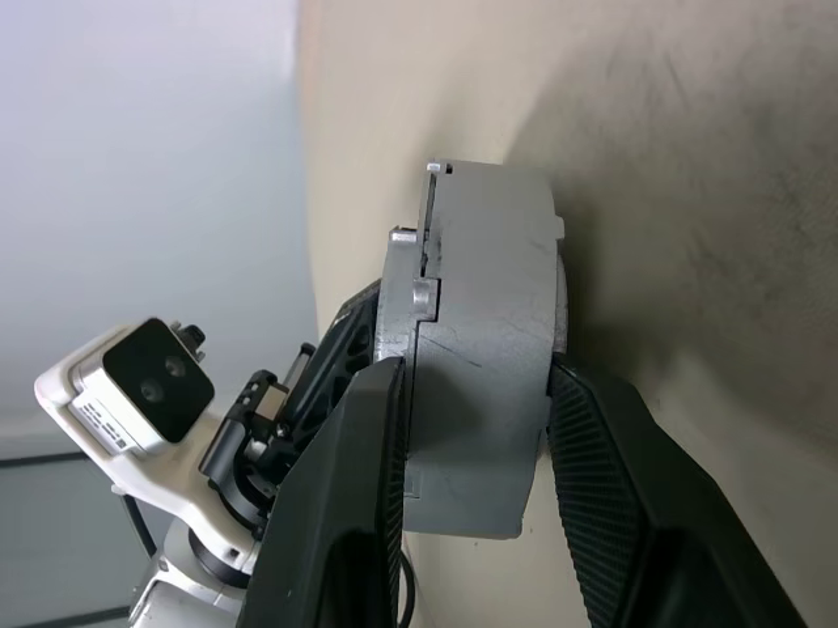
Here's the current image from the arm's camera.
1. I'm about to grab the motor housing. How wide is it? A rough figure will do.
roughly 3 cm
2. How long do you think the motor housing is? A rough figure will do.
roughly 8 cm
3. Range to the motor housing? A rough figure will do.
roughly 9 cm
